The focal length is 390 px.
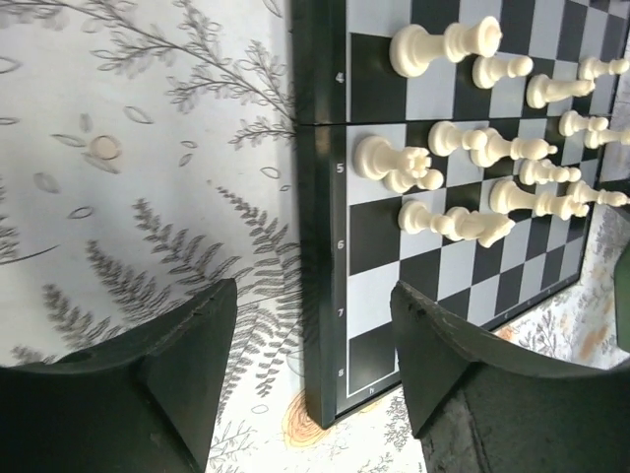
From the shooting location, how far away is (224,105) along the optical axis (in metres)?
0.135

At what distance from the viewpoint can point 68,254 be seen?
118 millimetres

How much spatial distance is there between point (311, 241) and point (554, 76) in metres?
0.188

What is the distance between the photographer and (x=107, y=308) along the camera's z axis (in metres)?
0.128

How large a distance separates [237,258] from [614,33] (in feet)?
0.984

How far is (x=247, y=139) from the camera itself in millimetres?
143

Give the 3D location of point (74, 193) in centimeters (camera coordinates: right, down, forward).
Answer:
(-7.3, -1.4, 11.5)

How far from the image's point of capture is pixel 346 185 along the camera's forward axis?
0.155 m

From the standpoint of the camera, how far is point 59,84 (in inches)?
4.21

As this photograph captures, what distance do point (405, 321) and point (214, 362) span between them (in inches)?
2.46

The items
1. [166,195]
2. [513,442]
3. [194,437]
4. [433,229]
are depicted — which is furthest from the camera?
[433,229]

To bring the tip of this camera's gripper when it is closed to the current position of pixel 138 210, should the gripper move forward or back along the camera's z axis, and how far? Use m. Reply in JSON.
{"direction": "back", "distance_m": 0.022}

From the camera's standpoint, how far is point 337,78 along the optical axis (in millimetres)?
141

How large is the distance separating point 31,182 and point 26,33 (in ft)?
0.128

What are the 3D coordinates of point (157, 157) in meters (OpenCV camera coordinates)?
(-0.053, -0.027, 0.126)

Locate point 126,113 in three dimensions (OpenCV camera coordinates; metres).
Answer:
(-0.059, -0.039, 0.118)

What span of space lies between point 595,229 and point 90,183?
1.402 ft

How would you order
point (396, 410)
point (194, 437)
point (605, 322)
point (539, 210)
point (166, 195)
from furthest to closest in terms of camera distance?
point (605, 322) > point (396, 410) > point (539, 210) > point (166, 195) > point (194, 437)

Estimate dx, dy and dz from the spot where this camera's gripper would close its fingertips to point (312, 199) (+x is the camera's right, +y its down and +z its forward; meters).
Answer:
(0.000, -0.036, 0.007)

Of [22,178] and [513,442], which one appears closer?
[513,442]

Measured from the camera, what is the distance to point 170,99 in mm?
125

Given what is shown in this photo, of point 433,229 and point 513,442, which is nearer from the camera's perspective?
point 513,442

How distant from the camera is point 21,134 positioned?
4.12 inches

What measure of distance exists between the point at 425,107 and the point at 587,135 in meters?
0.177

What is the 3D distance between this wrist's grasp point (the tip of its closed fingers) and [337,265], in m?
0.019

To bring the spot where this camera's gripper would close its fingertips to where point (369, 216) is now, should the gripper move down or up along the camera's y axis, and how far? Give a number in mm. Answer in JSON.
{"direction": "up", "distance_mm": 30}

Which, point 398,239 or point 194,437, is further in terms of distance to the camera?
point 398,239
